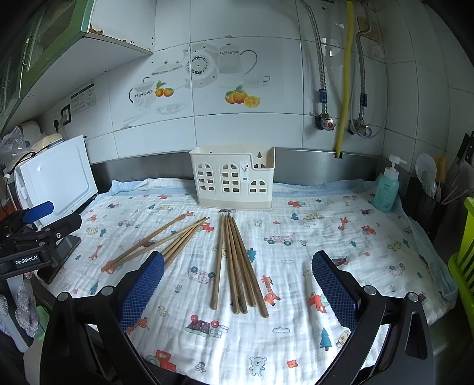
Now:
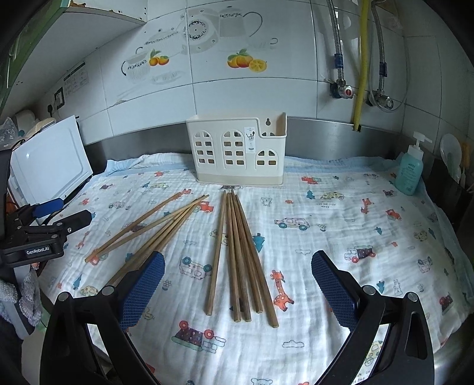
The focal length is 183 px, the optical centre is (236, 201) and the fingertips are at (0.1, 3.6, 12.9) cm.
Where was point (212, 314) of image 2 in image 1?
[217, 308]
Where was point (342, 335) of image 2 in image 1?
[319, 322]
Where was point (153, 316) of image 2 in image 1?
[167, 313]
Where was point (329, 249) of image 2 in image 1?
[309, 259]
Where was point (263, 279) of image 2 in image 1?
[256, 281]
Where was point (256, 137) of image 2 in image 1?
[249, 169]
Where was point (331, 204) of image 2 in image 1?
[312, 224]
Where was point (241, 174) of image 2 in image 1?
[237, 199]
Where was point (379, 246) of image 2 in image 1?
[352, 256]
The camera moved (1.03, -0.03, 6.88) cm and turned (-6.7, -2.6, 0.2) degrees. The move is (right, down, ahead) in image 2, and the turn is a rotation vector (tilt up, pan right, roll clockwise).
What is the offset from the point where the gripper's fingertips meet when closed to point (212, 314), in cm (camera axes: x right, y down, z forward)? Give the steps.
Same point in image 1: (217, 308)
Lens distortion: significant, but it mostly cancels in the depth
Without the rotation = (217, 308) rotated by (6.7, 2.6, -0.2) degrees = (227, 281)
Shift in y = 281 − 314 = -33 px
Pixels from centre = 281 − 201 = 80 px
Depth = (focal length × move down − pixels from centre × move ahead) ÷ shift = (183 × (-0.03) − 80 × 6.88) ÷ (-33) = (-5.49 − 550.4) ÷ (-33) = -555.89 ÷ (-33) = 16.8 cm
Right of the camera ≈ -2.5 cm
Down from the camera ≈ 12.1 cm
Offset = (right, down, depth) − fingertips = (-2.5, 12.1, 16.8) − (0.1, 3.6, 12.9) = (-2.6, 8.5, 3.9) cm
Is that point where the fingertips would close? no
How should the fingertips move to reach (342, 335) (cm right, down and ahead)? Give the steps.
Same point in image 1: (319, 322)
Lens distortion: too large to triangulate
Estimated depth ≈ 13.0 cm
Right of the camera ≈ 11.3 cm
Down from the camera ≈ 14.3 cm
Offset = (right, down, depth) − fingertips = (11.3, 14.3, 13.0) − (0.1, 3.6, 12.9) = (11.2, 10.7, 0.1) cm
Is that point where the fingertips would close? no
